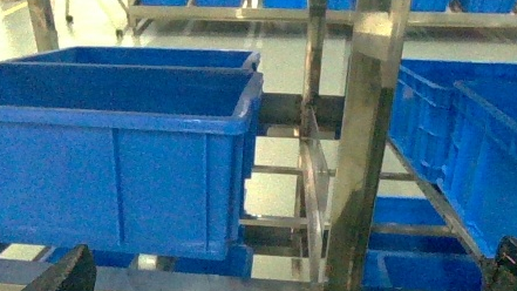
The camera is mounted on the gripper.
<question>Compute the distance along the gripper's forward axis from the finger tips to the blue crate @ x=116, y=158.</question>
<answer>About 35.9 centimetres.</answer>
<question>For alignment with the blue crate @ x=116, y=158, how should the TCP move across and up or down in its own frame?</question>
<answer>Move the gripper 15.3 centimetres left and 19.0 centimetres down.</answer>
